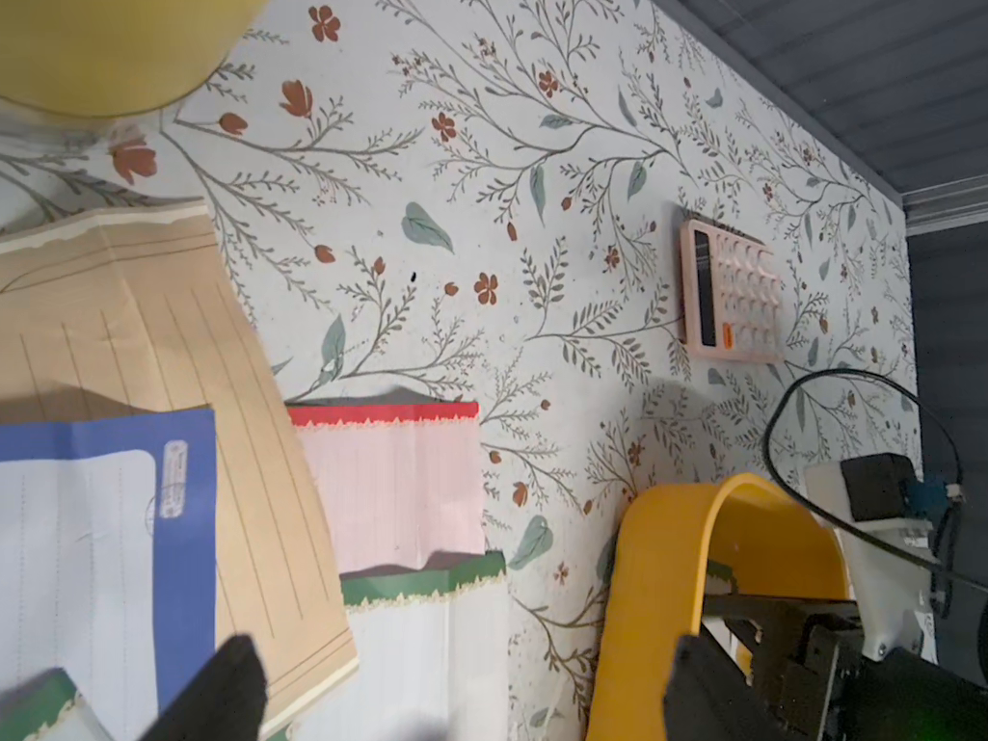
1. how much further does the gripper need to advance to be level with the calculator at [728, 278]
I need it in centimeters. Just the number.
35.1
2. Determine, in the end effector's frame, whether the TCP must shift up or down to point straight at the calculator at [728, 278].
down
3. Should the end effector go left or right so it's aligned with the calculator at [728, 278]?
right
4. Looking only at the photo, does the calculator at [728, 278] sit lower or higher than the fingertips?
higher
